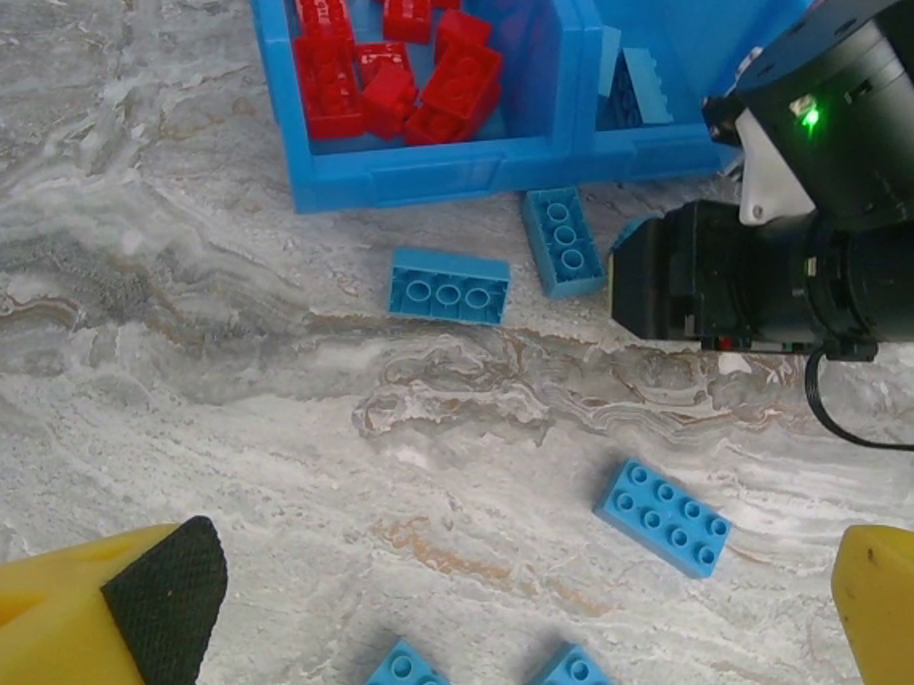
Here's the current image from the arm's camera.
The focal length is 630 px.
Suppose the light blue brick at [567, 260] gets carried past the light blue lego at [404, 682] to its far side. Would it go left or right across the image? left
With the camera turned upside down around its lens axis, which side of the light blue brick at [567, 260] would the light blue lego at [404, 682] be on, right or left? right
